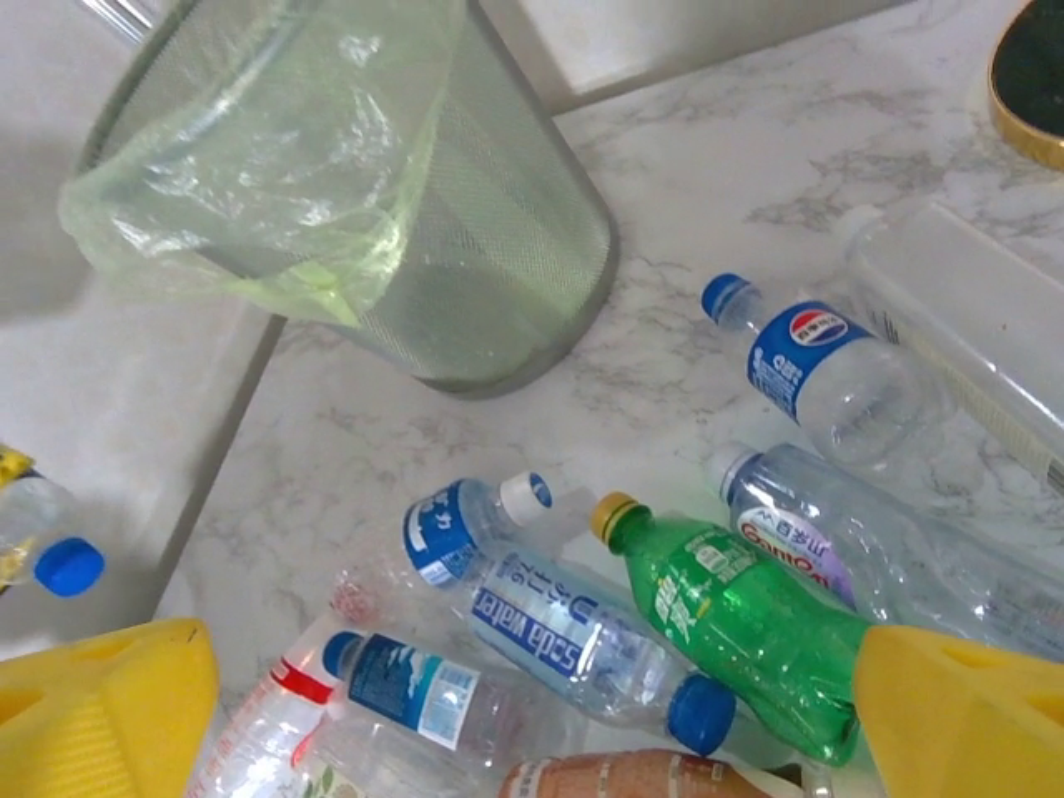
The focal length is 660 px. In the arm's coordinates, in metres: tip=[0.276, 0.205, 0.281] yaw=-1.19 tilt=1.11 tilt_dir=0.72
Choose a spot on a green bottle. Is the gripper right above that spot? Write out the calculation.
Green bottle: pixel (748, 640)
Where the gripper would land: (884, 774)
Error right in the picture: about -0.031 m
Error up in the picture: about 0.048 m
Picture right, in the arm's axes = (cos(yaw), sin(yaw)) = (cos(-1.19), sin(-1.19)) = (0.372, -0.928)
Picture up, in the arm's axes = (-sin(yaw), cos(yaw)) = (0.928, 0.372)
Move = error right * picture right + error up * picture up = -0.031 * (0.372, -0.928) + 0.048 * (0.928, 0.372) = (0.033, 0.047) m
Goal = tip + move = (0.276, 0.205) + (0.033, 0.047) = (0.309, 0.252) m
Length of the move = sqrt(0.033^2 + 0.047^2) = 0.057 m
Lined up (within 0.02 m)? 0.057 >= 0.02, so no
